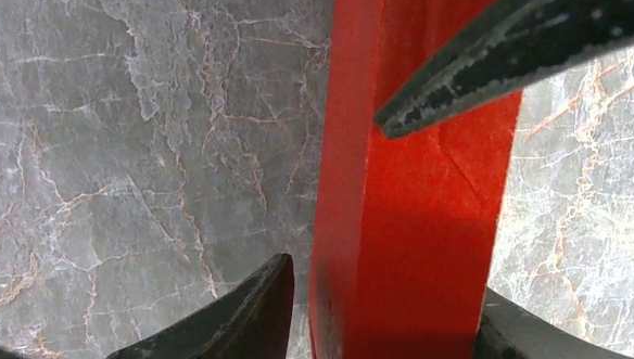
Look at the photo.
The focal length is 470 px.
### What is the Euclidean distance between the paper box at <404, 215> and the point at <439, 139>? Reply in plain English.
The real-world distance between the paper box at <404, 215> and the point at <439, 139> is approximately 1.5cm.

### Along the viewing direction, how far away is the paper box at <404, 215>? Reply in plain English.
The distance from the camera to the paper box at <404, 215> is 8.1cm.

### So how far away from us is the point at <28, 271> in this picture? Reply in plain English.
The point at <28, 271> sits 17.5cm from the camera.

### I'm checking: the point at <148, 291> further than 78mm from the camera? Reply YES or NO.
YES.

